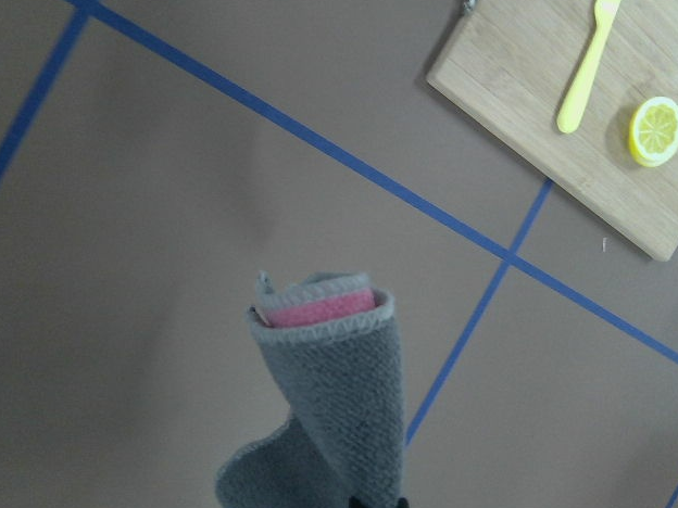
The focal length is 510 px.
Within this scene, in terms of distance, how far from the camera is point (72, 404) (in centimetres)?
37.8

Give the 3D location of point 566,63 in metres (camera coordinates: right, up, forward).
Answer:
(0.197, 0.165, 0.435)

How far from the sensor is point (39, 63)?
1.094ft

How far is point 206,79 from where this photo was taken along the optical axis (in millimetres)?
366

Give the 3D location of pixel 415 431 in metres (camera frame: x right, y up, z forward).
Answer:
(0.073, -0.168, 0.478)

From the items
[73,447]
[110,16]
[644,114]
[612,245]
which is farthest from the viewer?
[612,245]

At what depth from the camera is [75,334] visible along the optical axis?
1.214 ft

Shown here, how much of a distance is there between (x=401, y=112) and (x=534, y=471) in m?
0.398

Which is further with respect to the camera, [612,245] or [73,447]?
[612,245]

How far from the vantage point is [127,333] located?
0.381 metres

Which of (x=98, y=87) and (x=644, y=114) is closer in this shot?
(x=98, y=87)

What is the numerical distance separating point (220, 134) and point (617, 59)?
1.170ft

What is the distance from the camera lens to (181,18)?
13.94 inches

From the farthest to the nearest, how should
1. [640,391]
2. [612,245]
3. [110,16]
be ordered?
[640,391] > [612,245] > [110,16]

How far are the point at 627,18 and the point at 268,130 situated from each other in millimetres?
336

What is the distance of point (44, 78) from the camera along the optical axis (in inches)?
13.22

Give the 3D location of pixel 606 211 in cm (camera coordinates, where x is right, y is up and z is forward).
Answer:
(25.6, 4.1, 48.1)

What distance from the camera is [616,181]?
0.476m

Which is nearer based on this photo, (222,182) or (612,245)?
(222,182)

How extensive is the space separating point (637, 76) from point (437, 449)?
397mm

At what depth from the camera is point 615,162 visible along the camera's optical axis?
0.471 meters

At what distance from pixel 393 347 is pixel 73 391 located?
12.42 inches

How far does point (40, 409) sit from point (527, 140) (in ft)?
1.455
